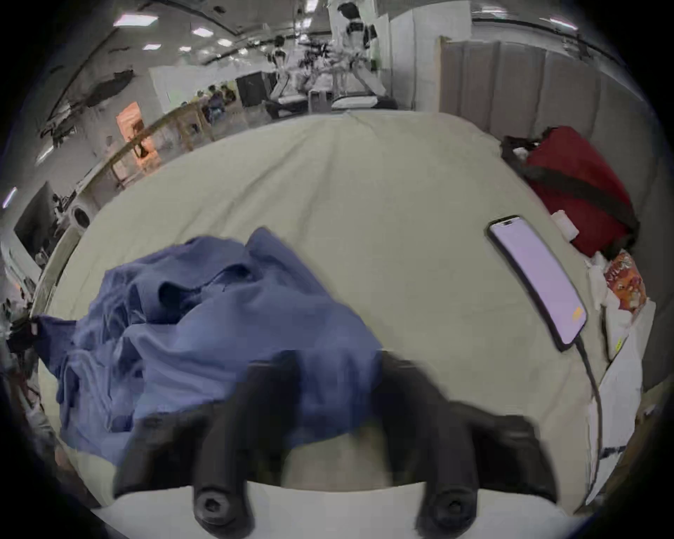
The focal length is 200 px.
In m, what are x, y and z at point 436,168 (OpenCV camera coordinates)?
(0.152, -0.155, 0.256)

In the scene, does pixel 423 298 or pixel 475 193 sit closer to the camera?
pixel 423 298

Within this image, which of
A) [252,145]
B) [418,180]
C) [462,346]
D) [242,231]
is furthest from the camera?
[252,145]

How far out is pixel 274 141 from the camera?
40.8 cm

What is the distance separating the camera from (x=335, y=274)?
0.520 feet

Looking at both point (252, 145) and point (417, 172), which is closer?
point (417, 172)

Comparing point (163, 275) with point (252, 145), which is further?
point (252, 145)

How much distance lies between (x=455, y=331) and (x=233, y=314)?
14.5cm

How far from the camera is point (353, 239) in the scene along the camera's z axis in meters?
0.179

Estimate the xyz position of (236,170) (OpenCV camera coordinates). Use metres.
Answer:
(-0.193, -0.191, 0.321)

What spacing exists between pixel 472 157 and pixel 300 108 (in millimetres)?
3380

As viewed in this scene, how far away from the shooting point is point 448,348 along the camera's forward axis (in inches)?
4.52

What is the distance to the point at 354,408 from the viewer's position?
7.6 cm

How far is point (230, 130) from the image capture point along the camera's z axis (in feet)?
9.730

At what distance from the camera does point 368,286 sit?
0.149 m

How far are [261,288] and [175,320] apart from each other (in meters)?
0.078

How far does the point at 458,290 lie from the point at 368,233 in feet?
0.312

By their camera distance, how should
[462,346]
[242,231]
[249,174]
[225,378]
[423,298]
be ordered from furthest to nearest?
[249,174] → [242,231] → [423,298] → [462,346] → [225,378]

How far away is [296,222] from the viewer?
201mm

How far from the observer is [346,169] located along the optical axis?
265 millimetres

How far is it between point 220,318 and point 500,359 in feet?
0.614

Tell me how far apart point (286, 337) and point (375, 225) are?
0.136 metres

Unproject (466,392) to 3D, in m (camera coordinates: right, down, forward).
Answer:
(0.084, 0.080, 0.095)
